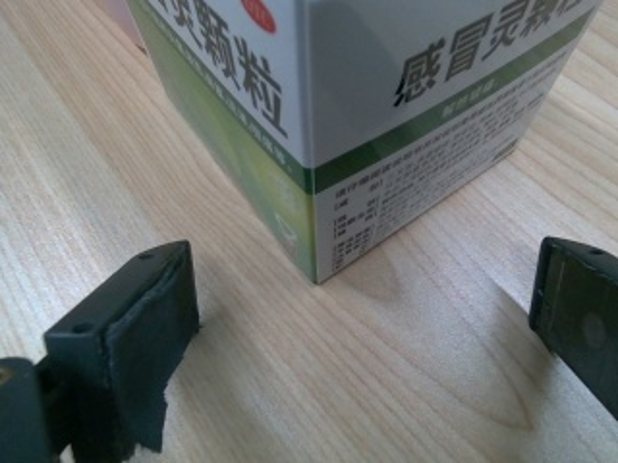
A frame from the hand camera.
(1) Quick check: how far is pixel x=182, y=157 from pixel x=420, y=101?
A) 0.039 m
B) 0.085 m
Solution: B) 0.085 m
(2) Length of the straight line joining pixel x=242, y=303 and pixel x=201, y=431?
A) 0.016 m
B) 0.029 m
Solution: B) 0.029 m
(3) Relative to the camera, is pixel x=290, y=89 farther off than pixel x=213, y=240?
A) No
B) Yes
Solution: A) No
(4) whether pixel x=466, y=188 is farther from the viewer than pixel x=420, y=101
A) Yes
B) No
Solution: A) Yes
(5) please estimate depth for pixel x=182, y=157
A) 0.404 m
B) 0.226 m
C) 0.127 m
Solution: C) 0.127 m
(6) What's the range from the camera to pixel x=201, y=431?
A) 0.170 m
B) 0.090 m
C) 0.318 m
Solution: B) 0.090 m
(7) How far back from the lens is pixel x=242, y=303?
A) 0.104 m
B) 0.054 m
Solution: A) 0.104 m
